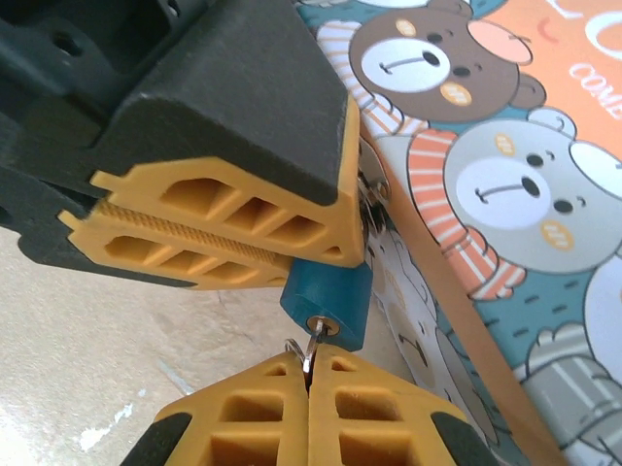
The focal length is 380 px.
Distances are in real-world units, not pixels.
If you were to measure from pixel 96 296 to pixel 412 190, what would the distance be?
13.2cm

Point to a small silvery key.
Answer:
(311, 340)

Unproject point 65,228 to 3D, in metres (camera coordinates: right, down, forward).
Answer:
(-0.044, 0.000, 0.068)

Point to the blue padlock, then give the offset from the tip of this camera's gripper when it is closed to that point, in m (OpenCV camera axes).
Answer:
[328,296], offset (0.004, -0.018, -0.004)

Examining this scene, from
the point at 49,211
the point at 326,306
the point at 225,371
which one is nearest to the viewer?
the point at 49,211

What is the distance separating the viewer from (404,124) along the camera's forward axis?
92 mm

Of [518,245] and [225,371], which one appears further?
[225,371]

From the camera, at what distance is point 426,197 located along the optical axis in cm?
8.3

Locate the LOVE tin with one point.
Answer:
(505, 193)

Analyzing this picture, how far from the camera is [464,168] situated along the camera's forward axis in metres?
0.087

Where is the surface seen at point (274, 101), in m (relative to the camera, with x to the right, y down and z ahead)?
(-0.005, -0.021, 0.061)

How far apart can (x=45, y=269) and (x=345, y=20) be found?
149 millimetres

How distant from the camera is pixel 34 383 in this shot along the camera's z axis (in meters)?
0.137

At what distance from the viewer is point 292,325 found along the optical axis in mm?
148

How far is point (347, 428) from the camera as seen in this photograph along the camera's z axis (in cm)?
6.0

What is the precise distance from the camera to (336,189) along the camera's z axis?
67 mm

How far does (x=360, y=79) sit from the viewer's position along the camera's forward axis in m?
0.098

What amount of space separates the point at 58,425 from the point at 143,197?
0.383 feet

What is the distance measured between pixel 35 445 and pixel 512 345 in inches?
5.94
